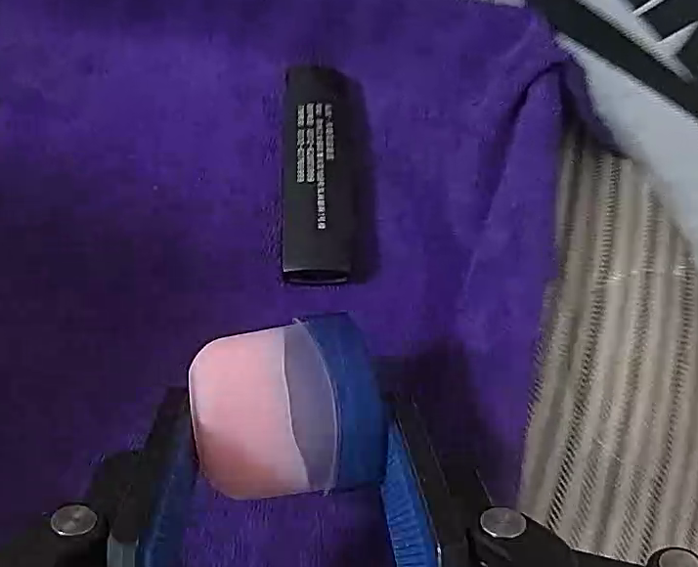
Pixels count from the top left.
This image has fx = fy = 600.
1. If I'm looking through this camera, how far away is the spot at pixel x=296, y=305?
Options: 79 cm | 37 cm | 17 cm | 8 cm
17 cm
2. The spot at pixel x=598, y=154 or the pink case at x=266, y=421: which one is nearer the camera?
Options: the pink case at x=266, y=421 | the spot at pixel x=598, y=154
the pink case at x=266, y=421
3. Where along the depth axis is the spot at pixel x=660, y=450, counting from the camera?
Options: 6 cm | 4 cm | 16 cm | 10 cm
16 cm
